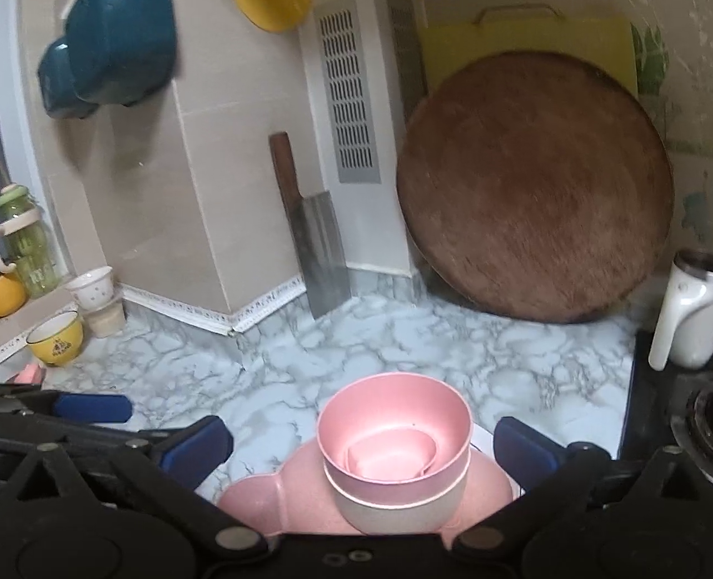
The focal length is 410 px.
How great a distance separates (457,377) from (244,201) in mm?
371

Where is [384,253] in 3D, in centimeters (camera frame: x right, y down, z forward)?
(4.5, -6.0, 67.7)

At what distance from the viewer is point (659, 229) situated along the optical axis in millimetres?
416

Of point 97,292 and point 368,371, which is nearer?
point 368,371

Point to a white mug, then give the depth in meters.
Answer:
(693, 310), 0.356 meters

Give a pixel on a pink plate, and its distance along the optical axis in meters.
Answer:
(265, 500), 0.308 meters

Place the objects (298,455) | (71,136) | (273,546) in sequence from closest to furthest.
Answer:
1. (273,546)
2. (298,455)
3. (71,136)

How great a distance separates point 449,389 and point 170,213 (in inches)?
18.21

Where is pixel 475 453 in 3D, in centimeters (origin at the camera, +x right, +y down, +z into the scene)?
(10.2, 13.9, 32.5)

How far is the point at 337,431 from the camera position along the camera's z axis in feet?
0.99

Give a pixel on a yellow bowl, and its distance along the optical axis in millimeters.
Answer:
(54, 340), 626 millimeters

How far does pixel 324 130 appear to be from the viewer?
640 mm

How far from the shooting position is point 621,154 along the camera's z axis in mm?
404

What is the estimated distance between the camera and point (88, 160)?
26.72 inches

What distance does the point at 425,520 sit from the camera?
0.26 meters

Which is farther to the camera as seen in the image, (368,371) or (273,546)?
(368,371)

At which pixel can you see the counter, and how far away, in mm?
(426,344), 570 mm

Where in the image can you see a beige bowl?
[399, 512]

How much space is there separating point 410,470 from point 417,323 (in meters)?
0.35

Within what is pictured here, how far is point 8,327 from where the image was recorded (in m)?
0.65

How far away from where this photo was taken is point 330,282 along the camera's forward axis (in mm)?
697

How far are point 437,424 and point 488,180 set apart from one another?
1.120 ft

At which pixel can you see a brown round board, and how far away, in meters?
(530, 188), 0.488 meters
